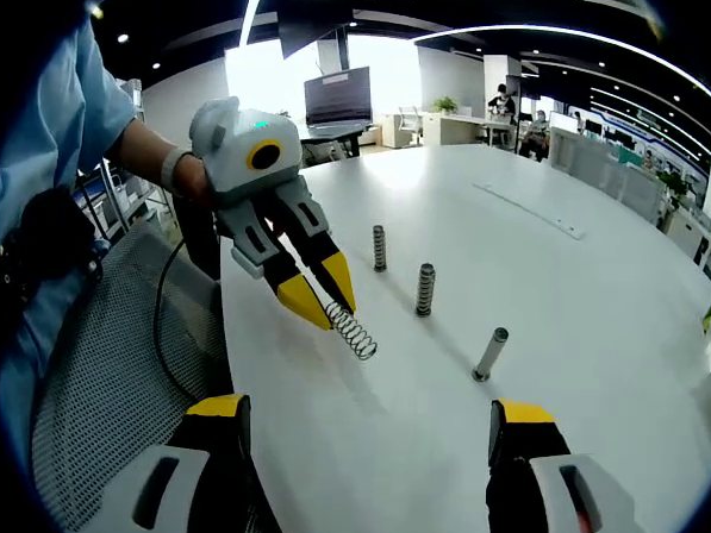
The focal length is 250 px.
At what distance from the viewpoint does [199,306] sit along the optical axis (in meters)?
0.288

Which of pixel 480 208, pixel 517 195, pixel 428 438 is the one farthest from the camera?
pixel 517 195

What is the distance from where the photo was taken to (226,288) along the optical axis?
0.318 metres

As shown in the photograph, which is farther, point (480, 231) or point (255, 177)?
point (480, 231)

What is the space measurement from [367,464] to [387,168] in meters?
0.704

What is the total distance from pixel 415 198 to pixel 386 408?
417mm

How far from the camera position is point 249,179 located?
0.559ft

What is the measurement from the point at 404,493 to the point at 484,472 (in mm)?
59

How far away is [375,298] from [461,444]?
0.175 m

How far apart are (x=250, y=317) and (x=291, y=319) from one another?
53 mm

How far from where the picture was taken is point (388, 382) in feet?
0.634

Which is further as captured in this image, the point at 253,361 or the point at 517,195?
the point at 517,195

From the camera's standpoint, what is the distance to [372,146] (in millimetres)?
4453

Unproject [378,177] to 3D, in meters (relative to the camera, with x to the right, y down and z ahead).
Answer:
(0.057, -0.229, 0.622)

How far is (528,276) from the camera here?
0.275 m

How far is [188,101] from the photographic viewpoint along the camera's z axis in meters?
2.745

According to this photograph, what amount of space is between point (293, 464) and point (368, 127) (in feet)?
3.214

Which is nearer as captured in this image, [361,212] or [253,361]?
[253,361]

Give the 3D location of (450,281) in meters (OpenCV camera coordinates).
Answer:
(0.113, 0.017, 0.285)

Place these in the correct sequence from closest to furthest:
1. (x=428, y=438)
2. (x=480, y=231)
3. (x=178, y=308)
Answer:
(x=428, y=438), (x=178, y=308), (x=480, y=231)

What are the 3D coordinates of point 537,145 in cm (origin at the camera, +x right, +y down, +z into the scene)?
(273.6, -190.3, 278.5)

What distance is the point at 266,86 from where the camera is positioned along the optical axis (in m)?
3.129

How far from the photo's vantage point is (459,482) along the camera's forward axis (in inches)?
4.56
